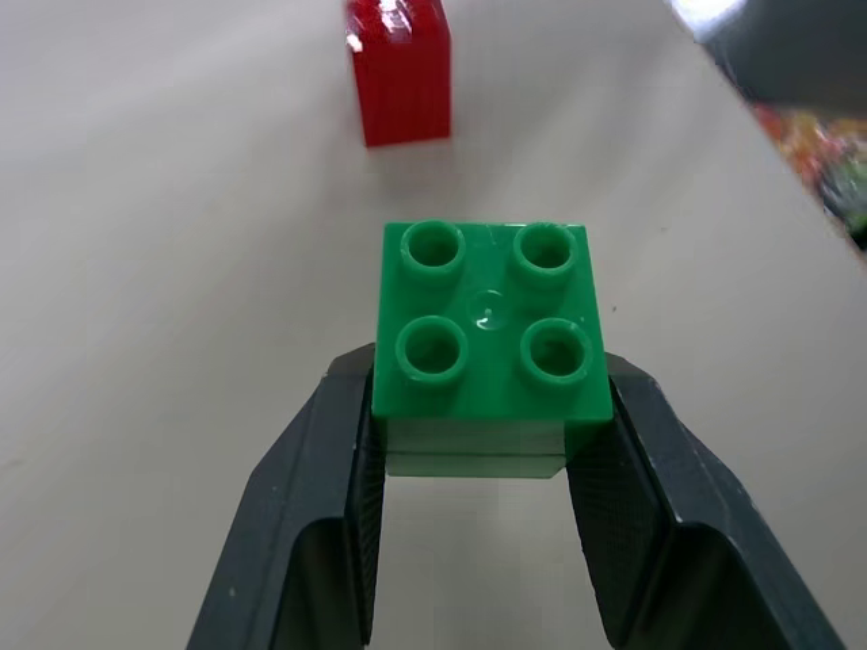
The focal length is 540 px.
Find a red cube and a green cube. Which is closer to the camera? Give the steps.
Red cube: at (398, 39), depth ~ 15.9 cm
Green cube: at (492, 375), depth ~ 7.2 cm
Compare the depths: 7.2 < 15.9
Closer: green cube
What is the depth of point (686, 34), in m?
0.208
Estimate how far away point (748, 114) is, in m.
0.182
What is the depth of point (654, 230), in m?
0.157
